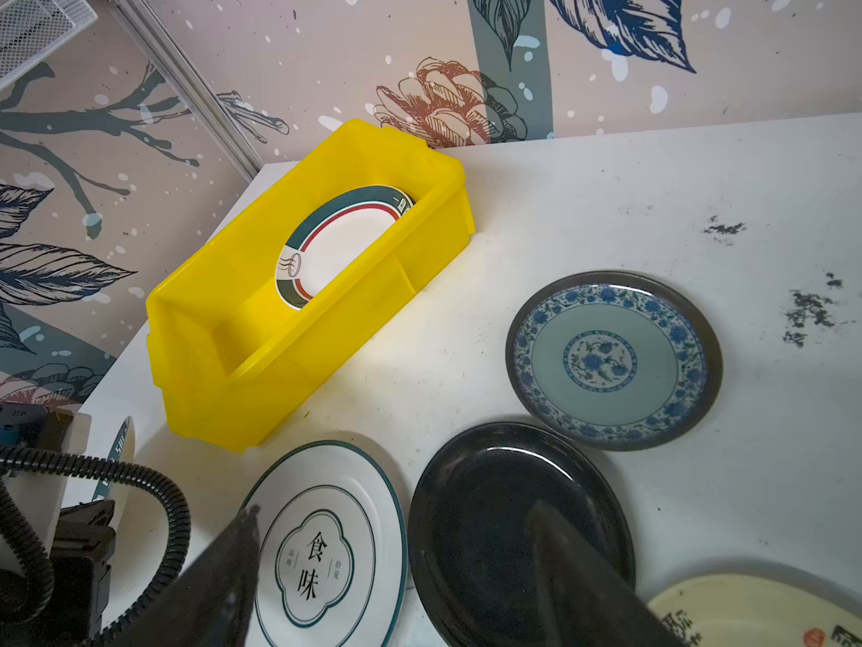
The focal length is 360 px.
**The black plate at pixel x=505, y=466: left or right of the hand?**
From what I can see, right.

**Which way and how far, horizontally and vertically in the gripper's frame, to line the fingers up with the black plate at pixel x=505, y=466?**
Move the gripper 8.4 centimeters right and 13.7 centimeters down.

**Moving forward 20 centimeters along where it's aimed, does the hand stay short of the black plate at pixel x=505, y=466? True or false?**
false

